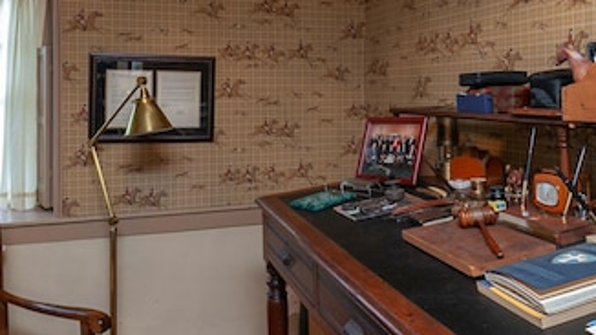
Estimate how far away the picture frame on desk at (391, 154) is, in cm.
193.4
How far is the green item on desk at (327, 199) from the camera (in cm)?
175.6
